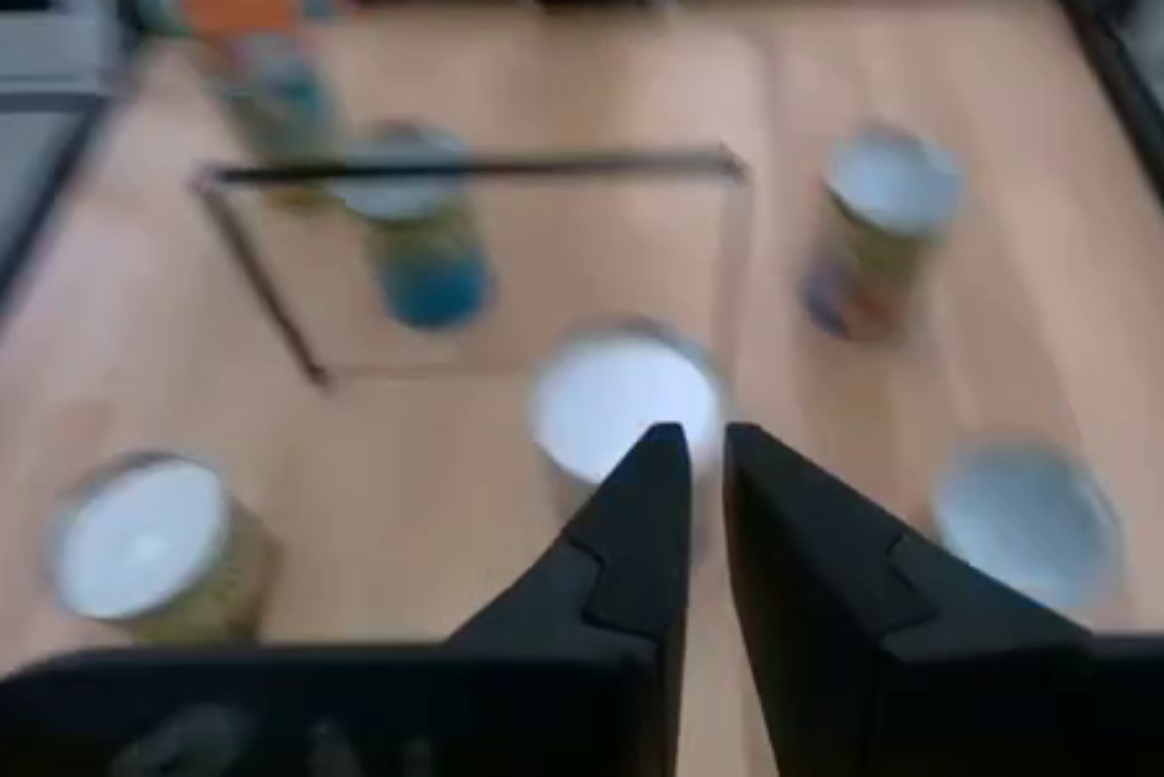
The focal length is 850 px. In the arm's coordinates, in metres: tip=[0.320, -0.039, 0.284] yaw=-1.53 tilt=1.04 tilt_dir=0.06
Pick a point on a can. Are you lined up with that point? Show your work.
Can: at (159, 547)
Going straight down, the gripper lands: below the picture
Error right in the picture: about -0.195 m
Error up in the picture: about 0.080 m
Picture right, in the arm's axes = (cos(yaw), sin(yaw)) = (cos(-1.53), sin(-1.53)) = (0.041, -0.999)
Picture up, in the arm's axes = (-sin(yaw), cos(yaw)) = (0.999, 0.041)
Move = error right * picture right + error up * picture up = -0.195 * (0.041, -0.999) + 0.080 * (0.999, 0.041) = (0.072, 0.198) m
Goal = tip + move = (0.320, -0.039) + (0.072, 0.198) = (0.392, 0.159) m
Distance to move = sqrt(0.072^2 + 0.198^2) = 0.211 m
Lined up (within 0.02 m)? 0.211 >= 0.02, so no
